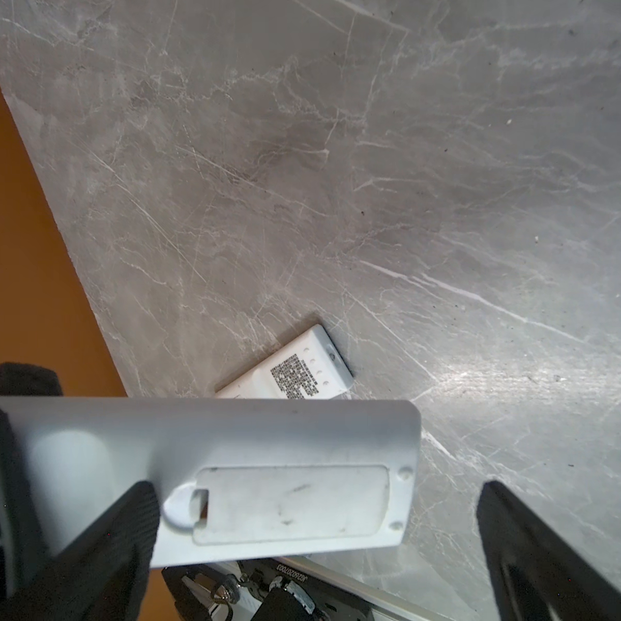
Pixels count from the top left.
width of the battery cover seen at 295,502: 2.3 centimeters
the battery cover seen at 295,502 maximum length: 5.7 centimeters
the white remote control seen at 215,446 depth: 10.0 centimeters
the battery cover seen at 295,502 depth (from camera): 10.7 centimeters
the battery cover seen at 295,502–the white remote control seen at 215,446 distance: 3.0 centimeters
